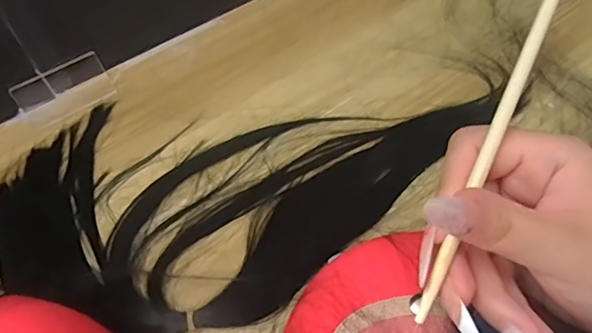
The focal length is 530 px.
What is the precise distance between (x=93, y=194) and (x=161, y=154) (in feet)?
0.20

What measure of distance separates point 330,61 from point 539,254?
35.1 centimetres

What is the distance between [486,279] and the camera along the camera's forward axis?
0.20 metres

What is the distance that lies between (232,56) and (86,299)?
0.847ft

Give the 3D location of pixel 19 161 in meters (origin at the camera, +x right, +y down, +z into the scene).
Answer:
(-0.237, -0.004, 0.470)

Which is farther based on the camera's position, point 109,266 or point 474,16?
point 474,16

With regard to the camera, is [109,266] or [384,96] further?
[384,96]

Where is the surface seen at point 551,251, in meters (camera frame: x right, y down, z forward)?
(0.091, 0.030, 0.186)

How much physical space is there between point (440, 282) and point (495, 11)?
0.39m

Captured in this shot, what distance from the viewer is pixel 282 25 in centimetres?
53.9

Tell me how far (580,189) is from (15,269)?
0.38 meters

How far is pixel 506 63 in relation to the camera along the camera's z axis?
47.0 cm

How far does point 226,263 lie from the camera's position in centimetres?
38.1

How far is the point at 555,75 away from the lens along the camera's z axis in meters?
0.46

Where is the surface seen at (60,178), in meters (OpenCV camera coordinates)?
(-0.195, 0.010, 0.453)

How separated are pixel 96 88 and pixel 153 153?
0.11 m

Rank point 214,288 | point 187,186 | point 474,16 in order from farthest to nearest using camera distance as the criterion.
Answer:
point 474,16, point 187,186, point 214,288

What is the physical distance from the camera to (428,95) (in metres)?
0.47

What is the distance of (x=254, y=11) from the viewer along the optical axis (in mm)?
552

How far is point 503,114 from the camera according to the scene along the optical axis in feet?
0.65

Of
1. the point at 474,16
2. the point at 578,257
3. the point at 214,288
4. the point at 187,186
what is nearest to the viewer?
the point at 578,257

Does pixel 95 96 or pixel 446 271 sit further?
pixel 95 96

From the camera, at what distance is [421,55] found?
0.49 metres
